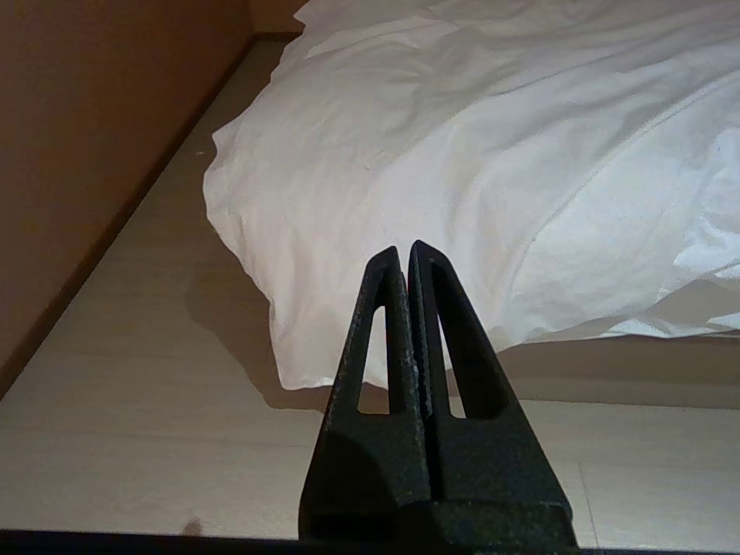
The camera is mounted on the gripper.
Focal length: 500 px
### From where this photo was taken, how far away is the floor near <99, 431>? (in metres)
I'd say 1.005 m.

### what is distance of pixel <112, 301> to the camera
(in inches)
Around 49.5 in.

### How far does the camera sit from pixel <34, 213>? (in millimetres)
Pixel <34, 213> sits about 1160 mm away.

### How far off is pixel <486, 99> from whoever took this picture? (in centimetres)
About 63.3 cm.

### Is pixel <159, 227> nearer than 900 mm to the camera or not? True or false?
False.

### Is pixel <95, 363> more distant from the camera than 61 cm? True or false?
True.

